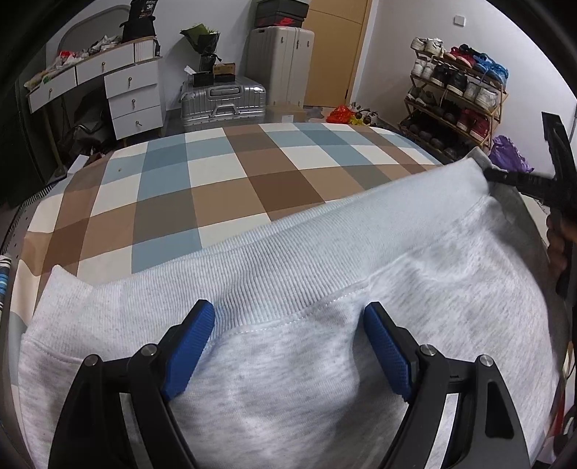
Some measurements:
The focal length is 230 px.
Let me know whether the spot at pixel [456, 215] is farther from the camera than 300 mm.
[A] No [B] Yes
[A] No
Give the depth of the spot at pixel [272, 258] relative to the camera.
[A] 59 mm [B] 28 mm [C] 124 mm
[C] 124 mm
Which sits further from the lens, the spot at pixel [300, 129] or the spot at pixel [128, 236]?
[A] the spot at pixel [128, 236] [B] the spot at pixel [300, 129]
[B] the spot at pixel [300, 129]
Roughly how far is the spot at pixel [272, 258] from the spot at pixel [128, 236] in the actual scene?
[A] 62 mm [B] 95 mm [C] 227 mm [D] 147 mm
[D] 147 mm
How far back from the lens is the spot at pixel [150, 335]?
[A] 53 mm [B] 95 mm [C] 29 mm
[B] 95 mm
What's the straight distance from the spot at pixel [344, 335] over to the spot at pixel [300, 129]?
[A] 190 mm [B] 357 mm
[B] 357 mm
